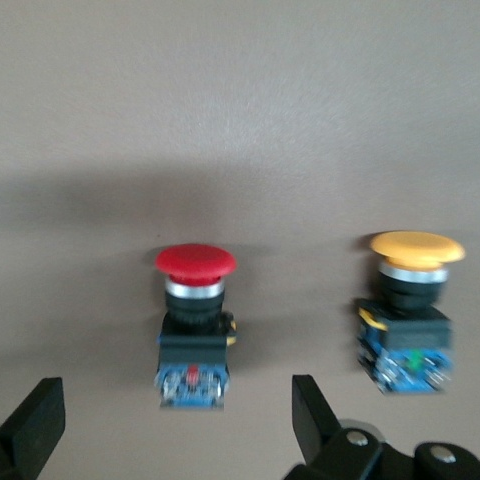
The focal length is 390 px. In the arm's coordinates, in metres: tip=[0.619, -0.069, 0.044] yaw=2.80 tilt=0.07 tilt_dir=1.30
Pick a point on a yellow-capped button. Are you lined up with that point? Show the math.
Yellow-capped button: at (413, 315)
Spot straight below the gripper: (180, 357)
Gap right in the picture ≈ 0.114 m
Gap up in the picture ≈ 0.018 m
Picture right, in the arm's axes = (cos(yaw), sin(yaw)) = (cos(2.80), sin(2.80)) = (-0.942, 0.335)
Picture up, in the arm's axes = (-sin(yaw), cos(yaw)) = (-0.335, -0.942)
Move = gap right × picture right + gap up × picture up = 0.114 × (-0.942, 0.335) + 0.018 × (-0.335, -0.942) = (-0.113, 0.021) m
Target = tip + move = (0.619, -0.069) + (-0.113, 0.021) = (0.506, -0.048) m
Distance to move = √((-0.113)² + 0.021²) = 0.115 m
Lined up (within 0.02 m)? 0.115 ≥ 0.02, so no
